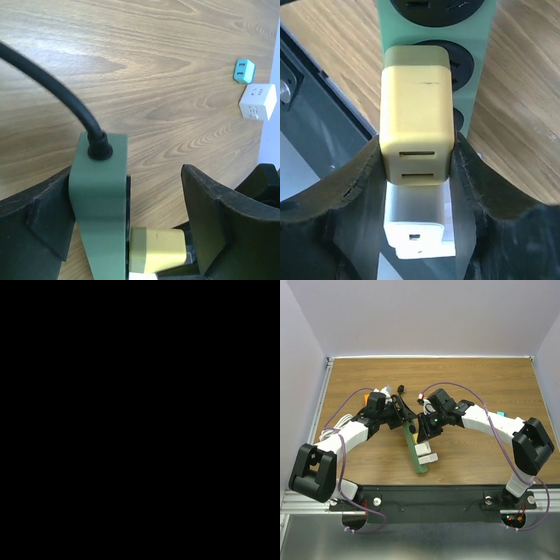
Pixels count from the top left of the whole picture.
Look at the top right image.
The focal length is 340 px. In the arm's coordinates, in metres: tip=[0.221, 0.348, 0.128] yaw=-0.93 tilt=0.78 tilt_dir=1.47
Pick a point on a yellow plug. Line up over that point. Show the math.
Yellow plug: at (417, 115)
Where the gripper would land: (463, 112)
Offset right in the picture ~ 0.013 m (measured parallel to the ground, though from here the point appears left of the landing spot)
Offset up in the picture ~ 0.023 m
Picture right, in the arm's axes = (cos(yaw), sin(yaw)) = (cos(-0.93), sin(-0.93)) = (0.598, -0.802)
Picture up, in the arm's axes = (-sin(yaw), cos(yaw)) = (0.802, 0.598)
Move = offset right * picture right + offset up * picture up = 0.013 * (0.598, -0.802) + 0.023 * (0.802, 0.598) = (0.026, 0.003) m
Goal = tip + move = (0.221, 0.348) + (0.026, 0.003) = (0.247, 0.351) m
Length of the move = sqrt(0.026**2 + 0.003**2) = 0.026 m
Lined up to begin with (within 0.02 m)? 0.026 >= 0.02, so no
